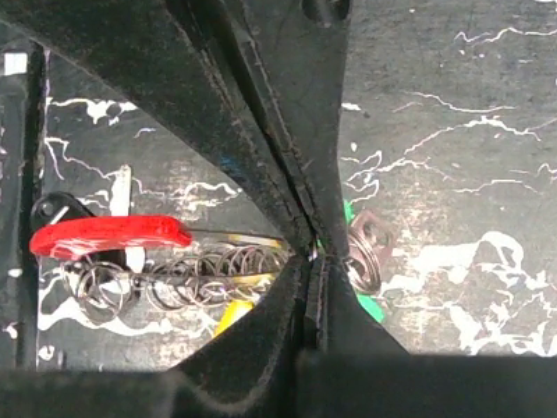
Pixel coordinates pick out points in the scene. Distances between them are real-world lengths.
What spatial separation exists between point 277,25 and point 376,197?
185mm

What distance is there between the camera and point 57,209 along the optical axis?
279 mm

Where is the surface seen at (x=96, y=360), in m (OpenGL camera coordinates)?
(-0.079, -0.066, -0.277)

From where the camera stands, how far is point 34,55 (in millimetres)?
283

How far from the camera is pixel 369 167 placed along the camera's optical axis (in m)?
0.269

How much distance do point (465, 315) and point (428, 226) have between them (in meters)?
0.043

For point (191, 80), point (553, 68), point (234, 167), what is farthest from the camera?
point (553, 68)

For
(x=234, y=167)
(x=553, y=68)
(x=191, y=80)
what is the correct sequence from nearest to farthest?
(x=191, y=80) < (x=234, y=167) < (x=553, y=68)

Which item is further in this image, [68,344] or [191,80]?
[68,344]

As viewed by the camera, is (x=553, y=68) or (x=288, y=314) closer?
(x=288, y=314)

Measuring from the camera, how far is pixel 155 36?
0.086 m

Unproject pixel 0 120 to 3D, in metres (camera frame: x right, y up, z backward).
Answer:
(-0.123, 0.040, -0.283)

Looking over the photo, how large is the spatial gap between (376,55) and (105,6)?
8.18 inches

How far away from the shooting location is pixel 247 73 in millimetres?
100

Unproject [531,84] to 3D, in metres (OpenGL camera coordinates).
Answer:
(0.115, 0.057, -0.264)

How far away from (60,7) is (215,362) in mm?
49

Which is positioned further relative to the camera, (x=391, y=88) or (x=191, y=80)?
(x=391, y=88)

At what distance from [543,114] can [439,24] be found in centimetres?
6.3

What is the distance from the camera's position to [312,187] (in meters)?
0.125

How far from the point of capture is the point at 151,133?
0.276 metres

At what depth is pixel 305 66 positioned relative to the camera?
0.098 meters

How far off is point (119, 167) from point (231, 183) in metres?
0.050

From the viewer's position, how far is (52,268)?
0.913 ft
